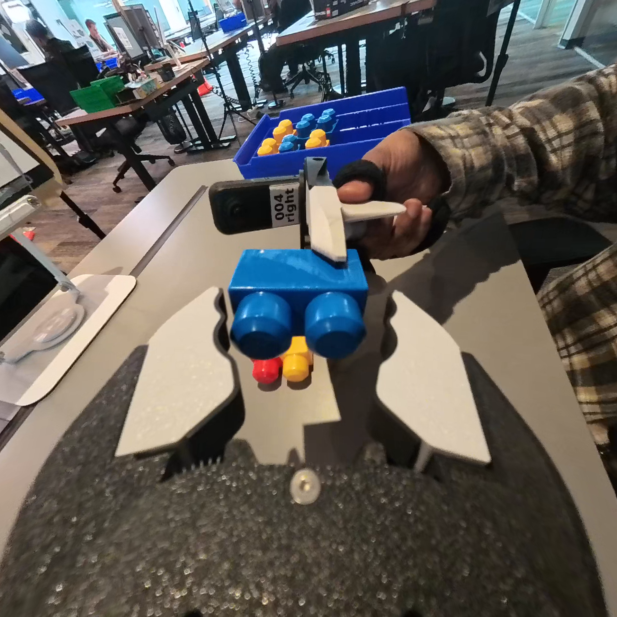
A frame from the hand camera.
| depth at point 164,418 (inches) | 2.5 |
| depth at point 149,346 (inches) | 3.4 |
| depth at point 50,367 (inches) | 14.1 |
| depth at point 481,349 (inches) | 10.3 |
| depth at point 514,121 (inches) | 10.0 |
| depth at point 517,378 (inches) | 9.3 |
